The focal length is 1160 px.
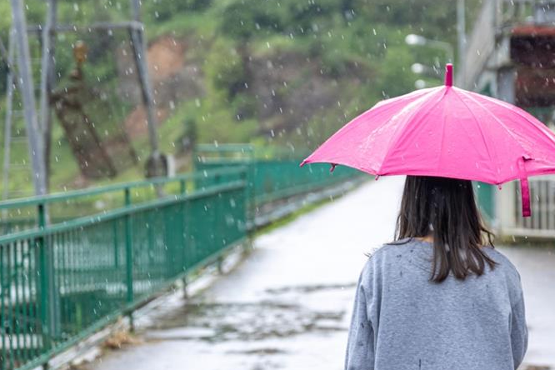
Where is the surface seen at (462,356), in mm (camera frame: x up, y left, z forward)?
(-446, -483, 3022)

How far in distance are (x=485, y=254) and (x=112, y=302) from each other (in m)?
6.91

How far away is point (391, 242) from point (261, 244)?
1719cm

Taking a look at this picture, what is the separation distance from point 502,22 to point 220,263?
5.59 meters

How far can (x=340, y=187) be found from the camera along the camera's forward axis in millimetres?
46036

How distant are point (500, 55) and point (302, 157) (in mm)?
21139

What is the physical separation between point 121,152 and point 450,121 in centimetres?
7778

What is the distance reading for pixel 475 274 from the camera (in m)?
3.06

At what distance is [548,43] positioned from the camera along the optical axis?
18049 millimetres

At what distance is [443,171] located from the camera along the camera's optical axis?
311 centimetres

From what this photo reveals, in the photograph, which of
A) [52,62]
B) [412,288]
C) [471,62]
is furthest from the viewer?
[471,62]

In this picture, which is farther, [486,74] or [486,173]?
[486,74]

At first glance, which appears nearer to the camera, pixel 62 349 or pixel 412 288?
pixel 412 288

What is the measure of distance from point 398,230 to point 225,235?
12.9 m

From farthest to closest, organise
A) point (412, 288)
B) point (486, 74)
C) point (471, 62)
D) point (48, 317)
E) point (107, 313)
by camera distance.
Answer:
point (471, 62) > point (486, 74) > point (107, 313) > point (48, 317) > point (412, 288)

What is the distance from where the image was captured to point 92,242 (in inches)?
356

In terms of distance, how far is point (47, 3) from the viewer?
634 inches

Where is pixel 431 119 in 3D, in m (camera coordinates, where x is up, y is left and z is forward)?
(0.19, -0.44, 3.31)

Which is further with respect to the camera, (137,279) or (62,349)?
(137,279)

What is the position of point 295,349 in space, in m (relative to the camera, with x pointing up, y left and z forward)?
(-1.34, -0.15, 9.52)

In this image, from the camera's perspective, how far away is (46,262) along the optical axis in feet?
25.7

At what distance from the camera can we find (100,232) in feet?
30.4

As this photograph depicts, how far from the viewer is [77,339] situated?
8.60 meters
